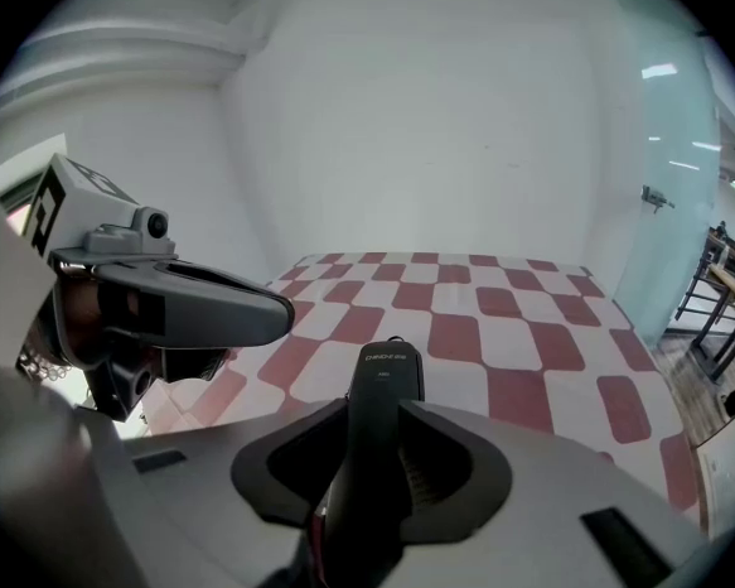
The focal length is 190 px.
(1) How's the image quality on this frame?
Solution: It's bright but a bit soft, with fisheye distortion and dark corners.
(2) Is it the case that the spot at pixel (x=377, y=215) lies farther from the camera than the point located at (x=390, y=358)?
Solution: Yes.
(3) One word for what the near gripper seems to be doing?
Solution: Holding
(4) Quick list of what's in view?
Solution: A checkered tablecloth, a dark handheld item in the gripper jaws, a second gripper on the left, white walls, a glass door and some furniture at the right edge.
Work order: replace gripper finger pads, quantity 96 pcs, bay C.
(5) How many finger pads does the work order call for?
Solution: 96 pcs
